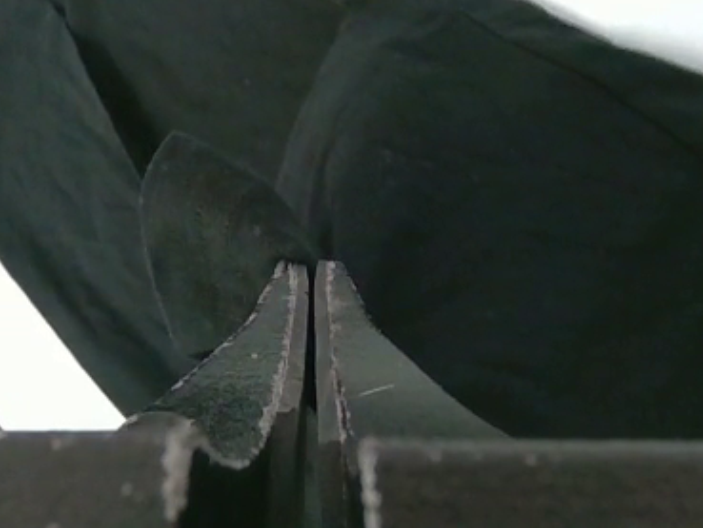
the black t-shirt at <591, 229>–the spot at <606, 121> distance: 39 millimeters
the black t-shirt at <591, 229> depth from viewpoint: 265 millimeters
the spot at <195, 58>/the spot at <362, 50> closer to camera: the spot at <362, 50>
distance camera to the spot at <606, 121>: 265 millimeters
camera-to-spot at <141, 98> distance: 416 millimeters
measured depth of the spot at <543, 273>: 275 millimeters
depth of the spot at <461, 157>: 294 millimeters
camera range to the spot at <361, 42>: 321 millimeters
